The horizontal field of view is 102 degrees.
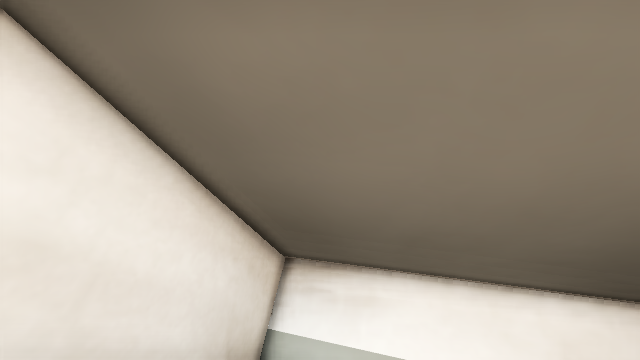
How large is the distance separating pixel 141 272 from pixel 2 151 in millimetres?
140

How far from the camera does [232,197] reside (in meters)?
0.34

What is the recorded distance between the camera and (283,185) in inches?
11.11

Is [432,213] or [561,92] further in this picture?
[432,213]

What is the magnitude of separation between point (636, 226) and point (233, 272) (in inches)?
17.52

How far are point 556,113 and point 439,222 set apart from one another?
164 millimetres

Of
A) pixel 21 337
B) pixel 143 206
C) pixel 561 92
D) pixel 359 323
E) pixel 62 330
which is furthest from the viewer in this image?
pixel 359 323

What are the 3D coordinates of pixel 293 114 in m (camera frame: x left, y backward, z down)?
(0.019, -0.187, -0.047)

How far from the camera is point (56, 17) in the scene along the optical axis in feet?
0.51

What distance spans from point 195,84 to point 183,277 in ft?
0.73

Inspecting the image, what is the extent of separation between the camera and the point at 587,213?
222 millimetres

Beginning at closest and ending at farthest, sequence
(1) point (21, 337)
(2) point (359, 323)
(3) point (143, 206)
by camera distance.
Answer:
(1) point (21, 337) < (3) point (143, 206) < (2) point (359, 323)

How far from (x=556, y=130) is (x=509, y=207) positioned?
0.333 ft

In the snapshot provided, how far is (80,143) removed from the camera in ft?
0.65

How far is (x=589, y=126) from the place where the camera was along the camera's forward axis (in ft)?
0.49

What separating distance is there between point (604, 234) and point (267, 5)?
13.56 inches

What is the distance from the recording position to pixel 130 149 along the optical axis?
234mm

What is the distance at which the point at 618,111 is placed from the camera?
13.9cm

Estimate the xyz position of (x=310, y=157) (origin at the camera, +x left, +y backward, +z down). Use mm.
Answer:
(8, -228, -20)

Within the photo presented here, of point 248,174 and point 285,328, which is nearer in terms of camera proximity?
point 248,174

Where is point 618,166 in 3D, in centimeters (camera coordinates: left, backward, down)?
(-19.6, -17.1, -0.9)

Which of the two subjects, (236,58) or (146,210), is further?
(146,210)

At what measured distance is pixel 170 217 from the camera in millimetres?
278
